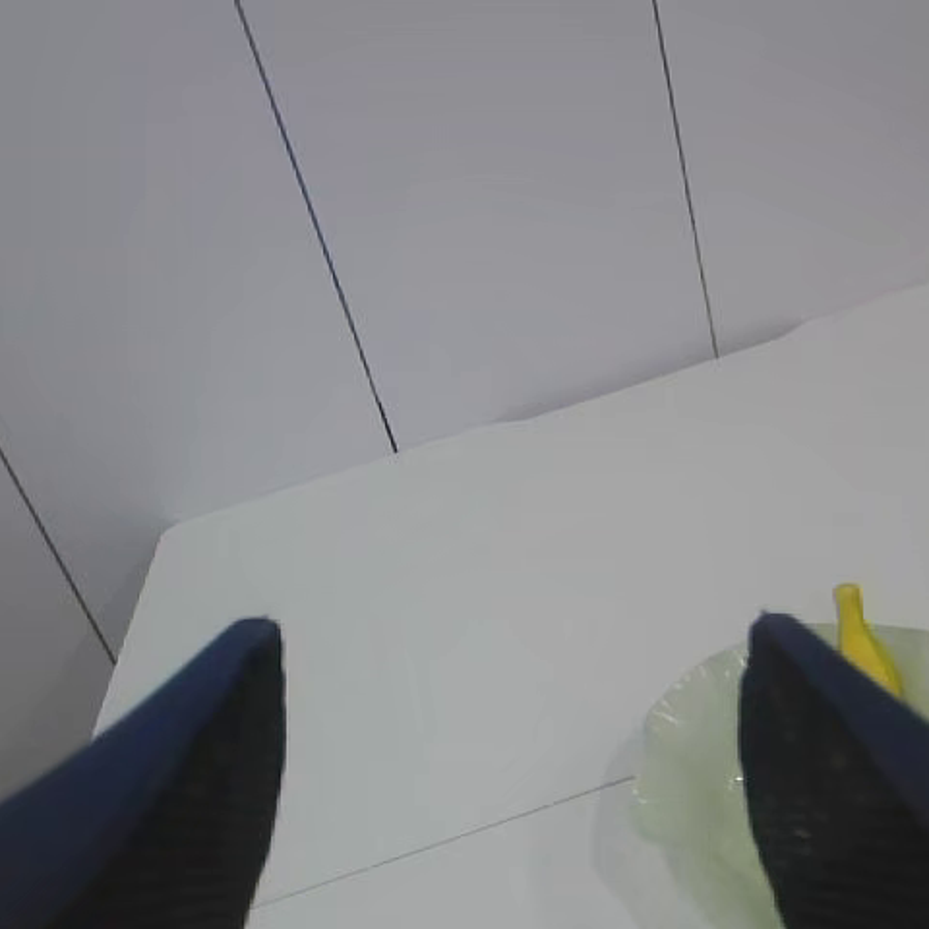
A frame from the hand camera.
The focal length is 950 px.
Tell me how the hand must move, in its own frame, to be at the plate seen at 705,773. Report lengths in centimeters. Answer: Right: 11.2 cm, down: 28.8 cm, forward: 32.0 cm
